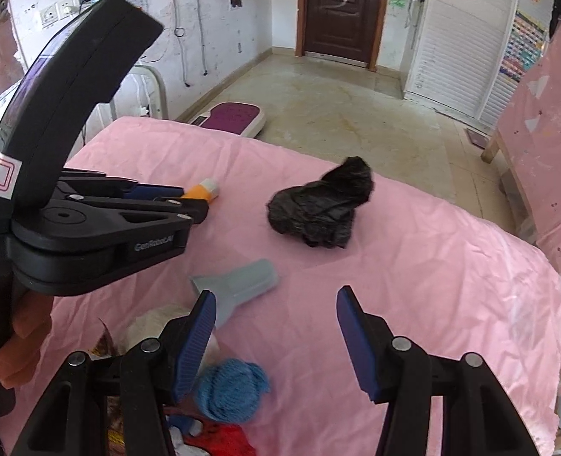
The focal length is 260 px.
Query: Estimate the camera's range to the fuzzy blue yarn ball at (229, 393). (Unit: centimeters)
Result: Maybe 10.2 cm.
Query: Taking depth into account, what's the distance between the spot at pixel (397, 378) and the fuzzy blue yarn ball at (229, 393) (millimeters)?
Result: I'd say 78 mm.
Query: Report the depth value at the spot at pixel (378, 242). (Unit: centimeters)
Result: 18.0 cm.
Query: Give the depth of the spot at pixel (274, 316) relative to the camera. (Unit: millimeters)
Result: Around 152 mm.
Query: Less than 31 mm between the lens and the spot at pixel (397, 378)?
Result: nope
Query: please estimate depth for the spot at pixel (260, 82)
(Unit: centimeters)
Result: Estimated at 200.7 cm.
